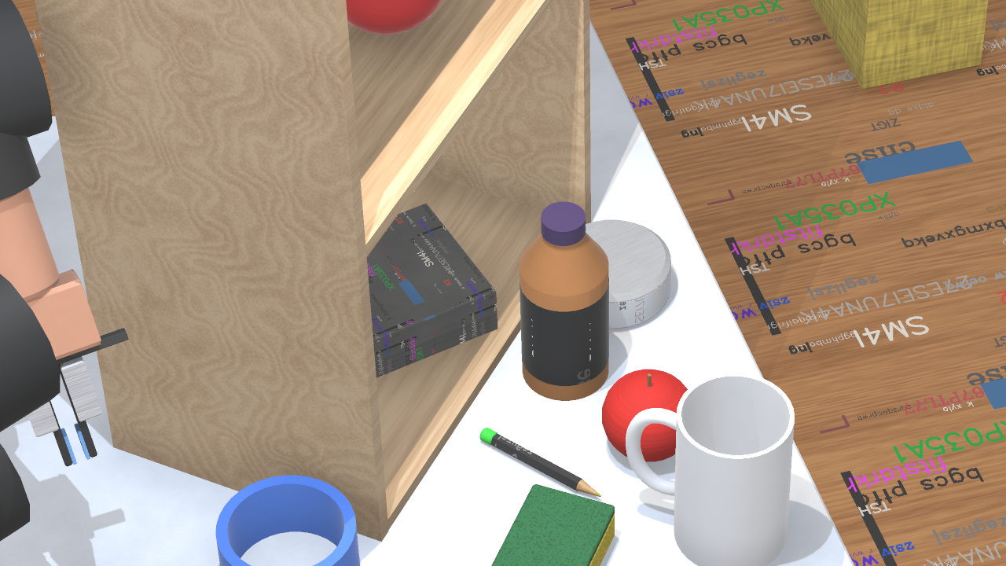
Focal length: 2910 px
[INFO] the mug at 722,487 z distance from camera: 1.86 m.
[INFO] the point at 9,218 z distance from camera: 1.75 m.
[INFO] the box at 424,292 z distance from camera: 2.04 m.
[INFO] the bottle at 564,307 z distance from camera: 1.97 m.
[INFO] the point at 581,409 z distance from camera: 2.02 m.
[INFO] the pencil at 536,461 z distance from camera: 1.98 m.
